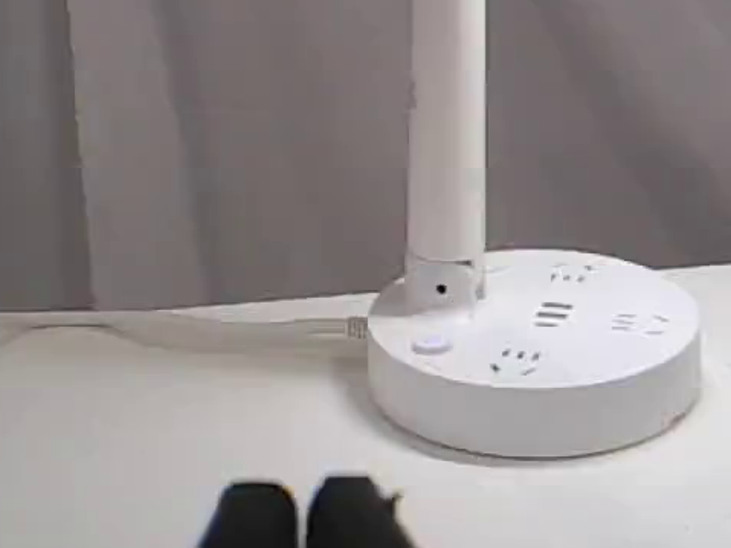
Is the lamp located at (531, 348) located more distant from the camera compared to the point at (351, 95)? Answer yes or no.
No.
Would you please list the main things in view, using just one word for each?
lamp, cable, table, curtain, gripper
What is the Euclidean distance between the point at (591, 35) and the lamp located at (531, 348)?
~1.00m.
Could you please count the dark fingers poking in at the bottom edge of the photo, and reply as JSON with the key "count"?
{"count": 2}
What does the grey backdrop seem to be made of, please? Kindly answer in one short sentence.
It seems to be made of fabric.
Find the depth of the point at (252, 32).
~1.40m.
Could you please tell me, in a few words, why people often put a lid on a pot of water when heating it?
To make it boil faster
